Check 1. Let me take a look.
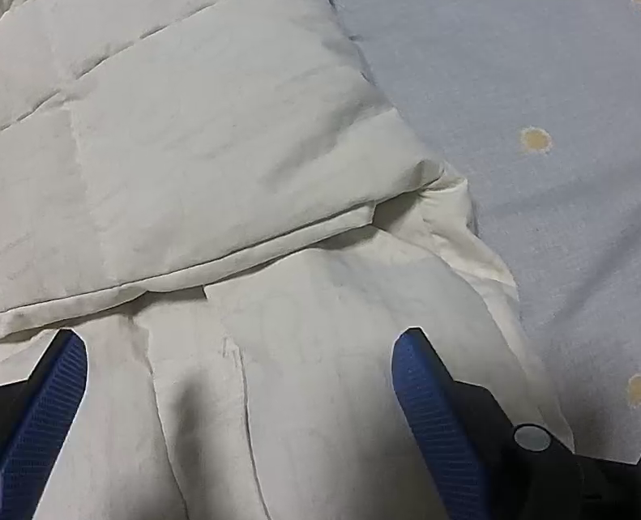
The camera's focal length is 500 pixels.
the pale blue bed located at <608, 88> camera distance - 18 centimetres
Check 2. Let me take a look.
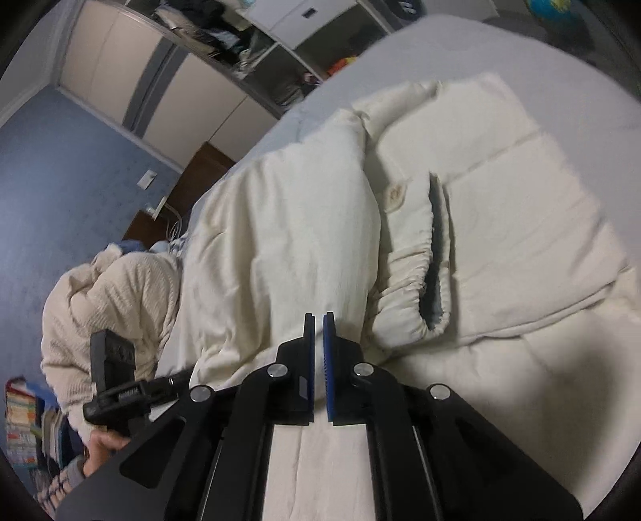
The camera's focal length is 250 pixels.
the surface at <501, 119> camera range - 12 centimetres
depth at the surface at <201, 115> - 126 centimetres
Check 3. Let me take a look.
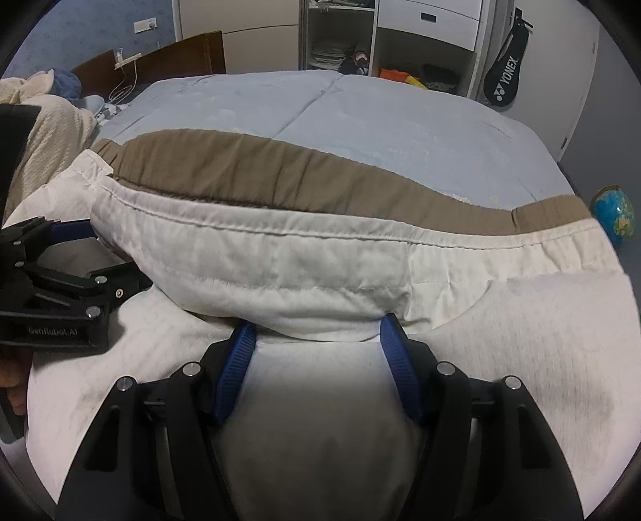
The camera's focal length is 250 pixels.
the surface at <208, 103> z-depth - 45 centimetres
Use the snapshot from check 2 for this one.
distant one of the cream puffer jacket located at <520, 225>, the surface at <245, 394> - the cream puffer jacket located at <520, 225>
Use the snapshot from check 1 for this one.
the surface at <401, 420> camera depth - 11 centimetres
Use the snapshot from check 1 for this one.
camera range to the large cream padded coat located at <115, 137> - 17 centimetres
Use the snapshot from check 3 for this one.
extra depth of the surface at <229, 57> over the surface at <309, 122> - 62 centimetres
